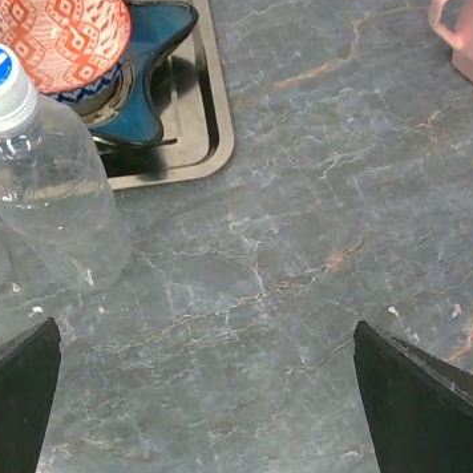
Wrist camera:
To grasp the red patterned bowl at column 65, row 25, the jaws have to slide left.
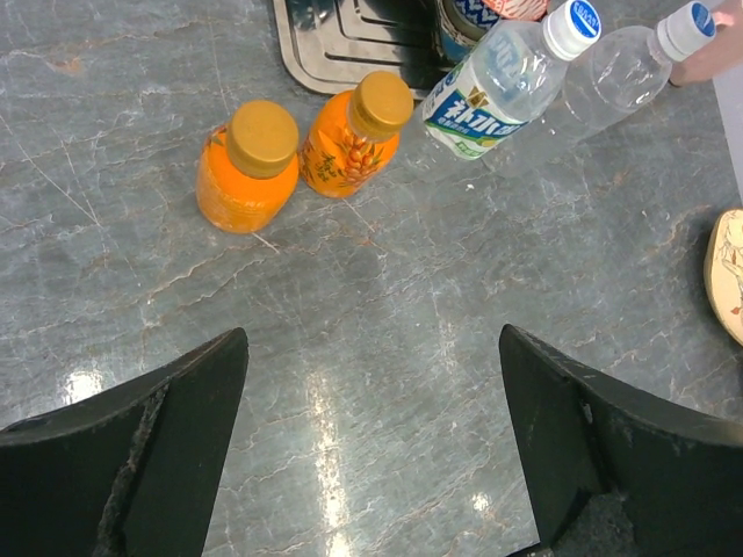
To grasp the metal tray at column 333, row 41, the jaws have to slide left.
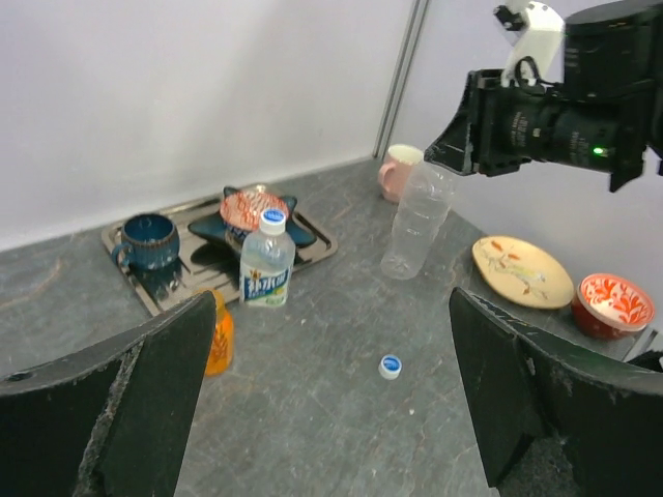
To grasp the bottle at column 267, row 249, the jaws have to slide left.
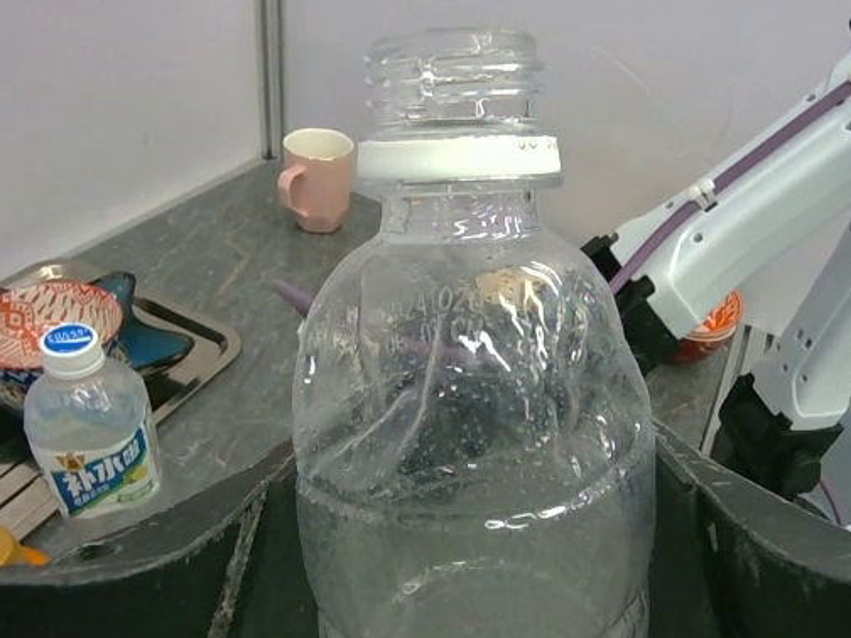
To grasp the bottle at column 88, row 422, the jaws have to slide left.
